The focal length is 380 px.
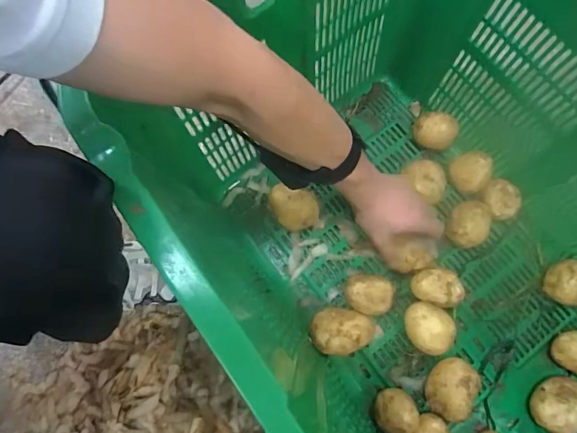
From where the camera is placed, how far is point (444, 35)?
0.515m

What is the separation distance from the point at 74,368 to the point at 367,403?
1.467ft

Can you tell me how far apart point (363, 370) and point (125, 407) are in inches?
13.44

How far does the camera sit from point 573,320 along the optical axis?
553mm

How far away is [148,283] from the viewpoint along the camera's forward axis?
0.551 m

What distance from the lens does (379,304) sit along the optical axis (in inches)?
21.31

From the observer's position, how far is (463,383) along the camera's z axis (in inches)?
19.53

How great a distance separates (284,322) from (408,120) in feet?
1.303

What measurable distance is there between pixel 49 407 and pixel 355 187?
55.2 centimetres

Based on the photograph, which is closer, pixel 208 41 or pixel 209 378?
pixel 208 41

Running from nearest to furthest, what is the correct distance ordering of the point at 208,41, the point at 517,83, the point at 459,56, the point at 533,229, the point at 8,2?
1. the point at 8,2
2. the point at 208,41
3. the point at 517,83
4. the point at 459,56
5. the point at 533,229

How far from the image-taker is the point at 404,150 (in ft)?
2.119

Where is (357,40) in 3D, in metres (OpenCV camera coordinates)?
(0.101, -0.255, 0.548)

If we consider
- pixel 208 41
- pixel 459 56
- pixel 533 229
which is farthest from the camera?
pixel 533 229

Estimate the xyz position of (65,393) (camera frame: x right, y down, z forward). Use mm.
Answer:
(-336, 266, 577)

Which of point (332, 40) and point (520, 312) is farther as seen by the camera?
point (520, 312)

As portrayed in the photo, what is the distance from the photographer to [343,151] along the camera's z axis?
1.215 ft

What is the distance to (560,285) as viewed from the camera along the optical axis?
52.0 centimetres

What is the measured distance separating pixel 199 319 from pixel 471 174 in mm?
471

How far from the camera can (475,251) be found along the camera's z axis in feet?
1.949

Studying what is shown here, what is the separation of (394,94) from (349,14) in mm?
208

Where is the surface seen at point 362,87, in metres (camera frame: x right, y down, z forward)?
(0.132, -0.231, 0.674)

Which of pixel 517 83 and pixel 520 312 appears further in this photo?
pixel 520 312
